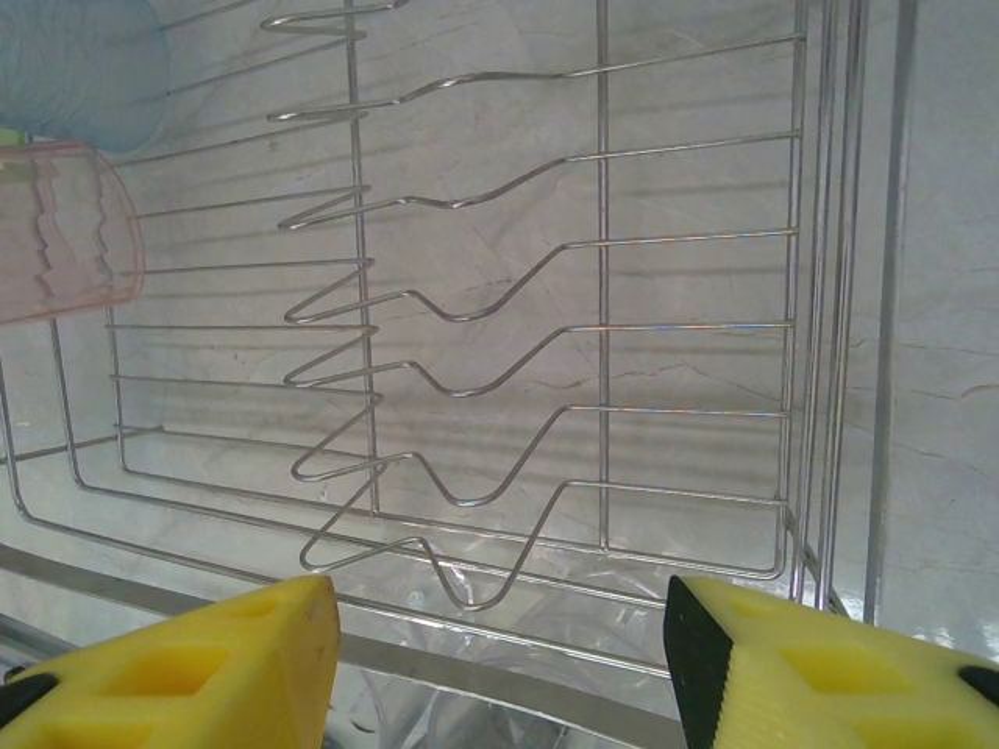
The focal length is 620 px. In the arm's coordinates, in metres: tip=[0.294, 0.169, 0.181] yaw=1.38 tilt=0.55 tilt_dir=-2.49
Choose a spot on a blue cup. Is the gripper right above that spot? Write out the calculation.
Blue cup: pixel (78, 70)
Where the gripper would land: (677, 423)
Gap right in the image ≈ -0.263 m
Gap up in the image ≈ 0.160 m
Image right, in the arm's axes = (cos(yaw), sin(yaw)) = (cos(1.38), sin(1.38)) = (0.190, 0.982)
Image up, in the arm's axes = (-sin(yaw), cos(yaw)) = (-0.982, 0.190)
Move = gap right × image right + gap up × image up = -0.263 × (0.190, 0.982) + 0.160 × (-0.982, 0.190) = (-0.207, -0.228) m
Target = tip + move = (0.294, 0.169) + (-0.207, -0.228) = (0.087, -0.059) m
Length of the move = √((-0.207)² + (-0.228)²) = 0.308 m
Lined up (within 0.02 m)? 0.308 ≥ 0.02, so no
